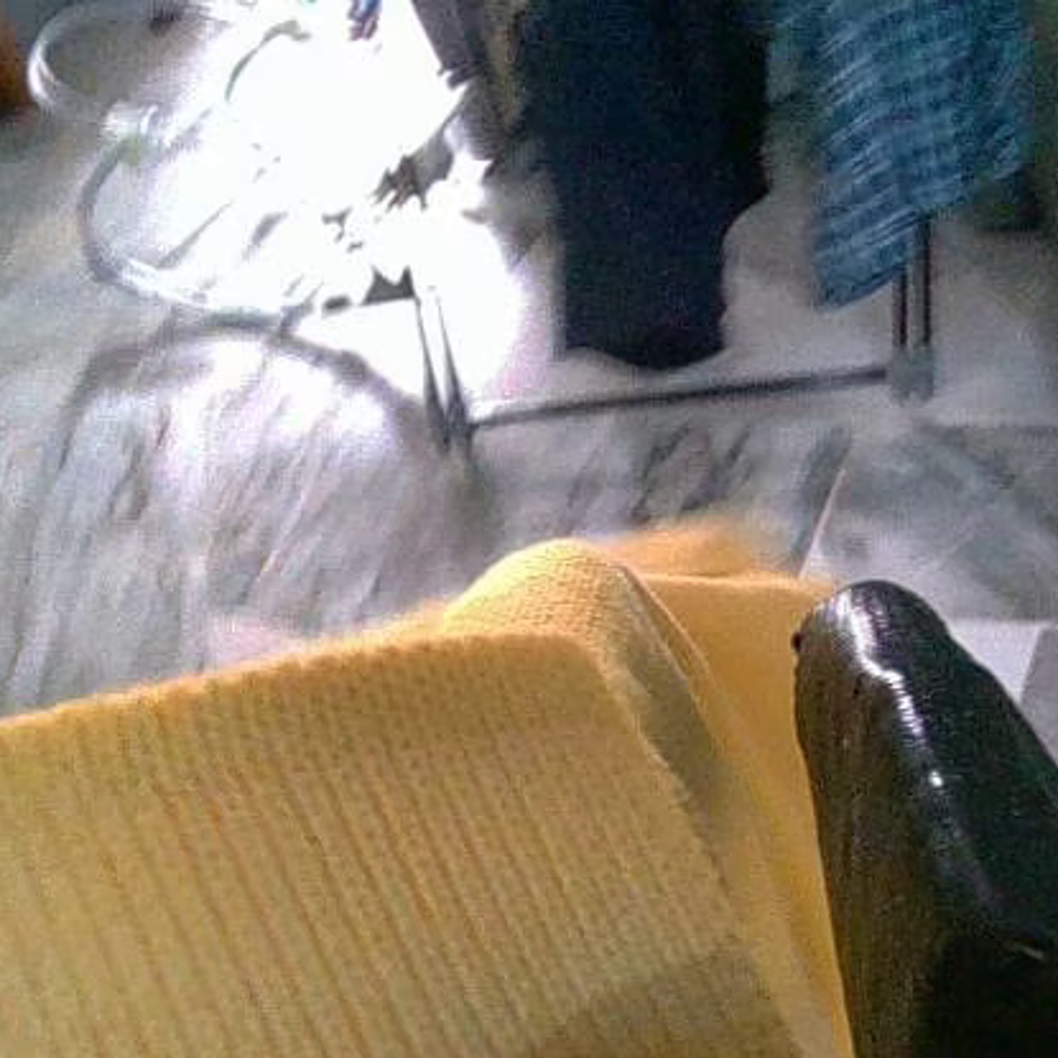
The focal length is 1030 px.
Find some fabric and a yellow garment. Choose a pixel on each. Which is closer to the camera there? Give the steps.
Fabric: at (913, 82), depth ≈ 61.8 cm
Yellow garment: at (455, 893), depth ≈ 6.9 cm
Compare the depths: 6.9 < 61.8
Closer: yellow garment
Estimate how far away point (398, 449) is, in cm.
129.6
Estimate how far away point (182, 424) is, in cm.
139.4
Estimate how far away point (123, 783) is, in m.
0.068
